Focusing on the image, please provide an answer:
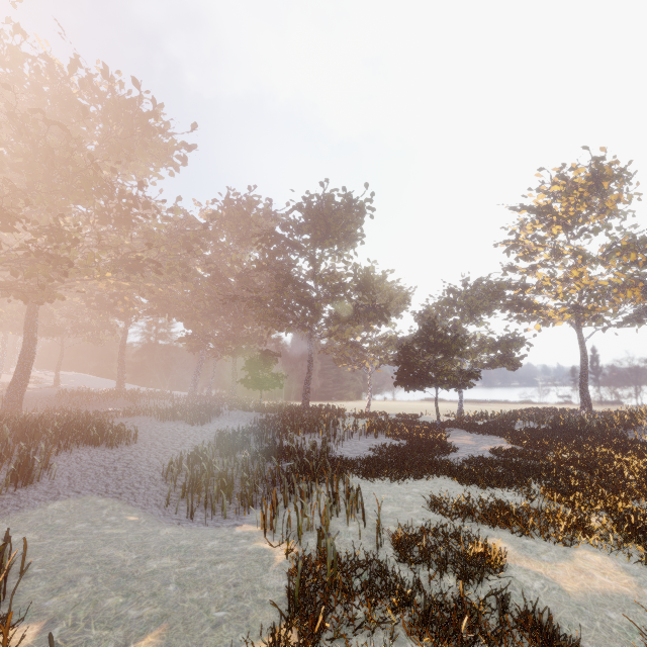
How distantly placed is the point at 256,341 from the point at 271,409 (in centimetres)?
1712

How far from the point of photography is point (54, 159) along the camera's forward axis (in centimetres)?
2228

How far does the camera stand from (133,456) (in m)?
18.8

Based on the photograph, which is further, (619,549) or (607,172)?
(607,172)

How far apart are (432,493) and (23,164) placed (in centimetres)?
3246

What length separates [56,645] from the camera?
541 cm

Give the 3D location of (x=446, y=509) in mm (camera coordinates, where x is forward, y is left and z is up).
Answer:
(11141, -4230, -6388)

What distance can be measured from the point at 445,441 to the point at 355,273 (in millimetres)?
19499

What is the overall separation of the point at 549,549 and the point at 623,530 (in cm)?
263

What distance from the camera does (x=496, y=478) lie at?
45.6ft

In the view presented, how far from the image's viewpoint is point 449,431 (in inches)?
1069

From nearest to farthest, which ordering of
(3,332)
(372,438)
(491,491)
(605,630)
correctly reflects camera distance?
(605,630)
(491,491)
(372,438)
(3,332)

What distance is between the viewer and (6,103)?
19.7 metres

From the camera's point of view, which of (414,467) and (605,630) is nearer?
(605,630)

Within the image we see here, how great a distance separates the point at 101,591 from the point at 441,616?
6854 millimetres

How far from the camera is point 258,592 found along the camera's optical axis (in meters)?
6.78

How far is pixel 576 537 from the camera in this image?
905cm

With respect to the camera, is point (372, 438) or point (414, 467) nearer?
point (414, 467)

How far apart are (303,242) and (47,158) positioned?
2335cm

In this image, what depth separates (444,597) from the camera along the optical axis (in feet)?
20.1

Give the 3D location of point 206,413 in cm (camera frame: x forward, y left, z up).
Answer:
(3253, 1174, -910)

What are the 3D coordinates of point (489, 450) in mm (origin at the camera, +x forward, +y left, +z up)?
(19531, -10040, -7660)

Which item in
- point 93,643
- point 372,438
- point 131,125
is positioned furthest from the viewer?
point 131,125
